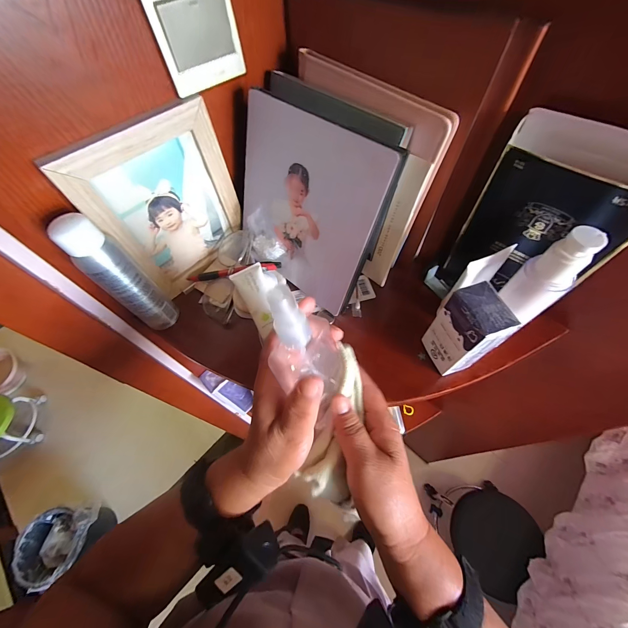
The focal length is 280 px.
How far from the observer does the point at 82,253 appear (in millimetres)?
263

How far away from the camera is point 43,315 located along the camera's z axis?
12.56 inches

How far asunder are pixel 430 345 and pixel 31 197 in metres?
0.428

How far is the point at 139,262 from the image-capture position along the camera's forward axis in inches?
13.62

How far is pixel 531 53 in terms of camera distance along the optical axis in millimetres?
214

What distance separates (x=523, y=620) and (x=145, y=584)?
3.619 feet

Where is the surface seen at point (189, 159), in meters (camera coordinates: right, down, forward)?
(-0.145, -0.180, 0.321)

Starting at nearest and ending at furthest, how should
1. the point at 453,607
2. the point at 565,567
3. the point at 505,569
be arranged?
the point at 453,607 < the point at 565,567 < the point at 505,569

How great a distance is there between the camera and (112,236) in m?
0.303

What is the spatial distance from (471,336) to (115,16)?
0.407m

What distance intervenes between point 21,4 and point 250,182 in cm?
21.9

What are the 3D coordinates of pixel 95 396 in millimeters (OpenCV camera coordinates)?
(-1117, 420, 1406)

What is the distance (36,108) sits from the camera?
0.227 metres

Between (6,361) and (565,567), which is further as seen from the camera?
(6,361)

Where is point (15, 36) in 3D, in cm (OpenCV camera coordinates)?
(-21.8, -20.2, 20.1)

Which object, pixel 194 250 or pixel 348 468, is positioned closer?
pixel 348 468

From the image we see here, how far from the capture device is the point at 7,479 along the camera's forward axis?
1215 millimetres

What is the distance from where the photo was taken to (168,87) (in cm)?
27.6

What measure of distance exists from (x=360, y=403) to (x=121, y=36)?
1.250ft

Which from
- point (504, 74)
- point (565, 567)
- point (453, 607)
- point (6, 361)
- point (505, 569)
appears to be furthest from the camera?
point (6, 361)

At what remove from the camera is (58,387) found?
4.577ft

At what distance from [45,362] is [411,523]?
190.7cm
